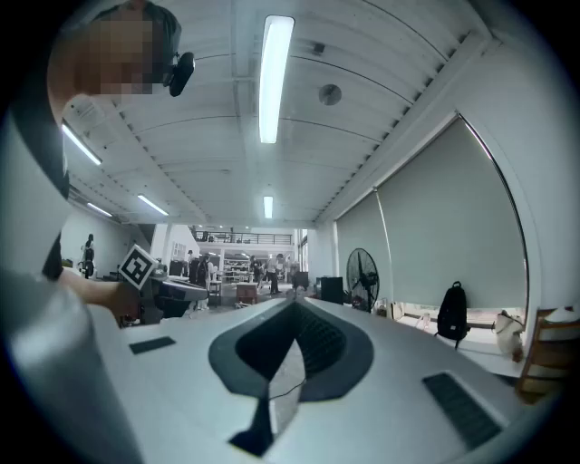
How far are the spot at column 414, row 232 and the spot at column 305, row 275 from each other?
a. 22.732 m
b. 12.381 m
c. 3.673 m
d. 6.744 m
c. 3.673 m

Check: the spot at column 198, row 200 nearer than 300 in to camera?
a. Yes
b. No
a. Yes

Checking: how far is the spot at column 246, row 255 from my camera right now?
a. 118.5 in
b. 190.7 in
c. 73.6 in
b. 190.7 in

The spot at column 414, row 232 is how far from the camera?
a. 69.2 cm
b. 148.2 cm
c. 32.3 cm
b. 148.2 cm

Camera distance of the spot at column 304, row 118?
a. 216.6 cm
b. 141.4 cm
b. 141.4 cm

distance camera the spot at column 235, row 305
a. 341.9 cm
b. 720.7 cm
a. 341.9 cm

